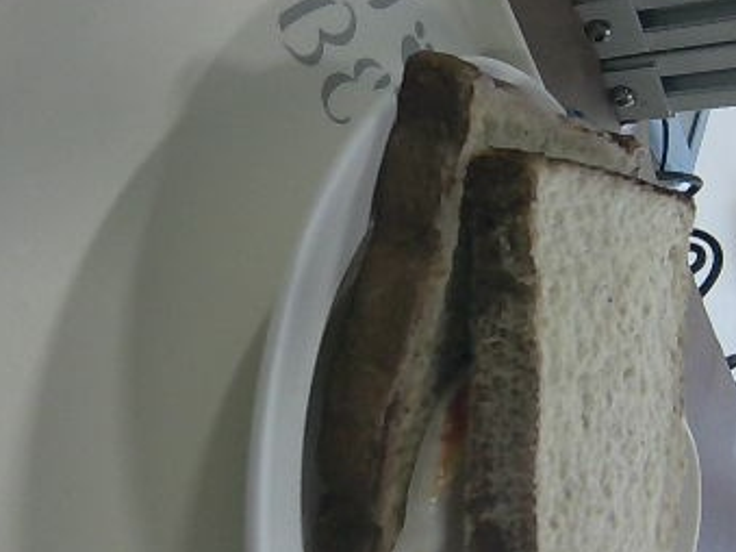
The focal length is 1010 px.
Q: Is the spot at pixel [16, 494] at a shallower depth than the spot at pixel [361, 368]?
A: Yep
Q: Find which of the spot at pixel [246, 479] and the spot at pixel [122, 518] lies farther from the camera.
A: The spot at pixel [246, 479]
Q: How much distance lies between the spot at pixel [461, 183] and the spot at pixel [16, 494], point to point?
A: Approximately 4.1 inches
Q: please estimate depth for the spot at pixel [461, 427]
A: Approximately 8.7 inches
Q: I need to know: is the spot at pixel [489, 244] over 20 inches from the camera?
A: Nope
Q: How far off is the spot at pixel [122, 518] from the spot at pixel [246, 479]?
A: Approximately 1.4 inches
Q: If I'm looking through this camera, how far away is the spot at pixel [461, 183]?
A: Approximately 8.4 inches
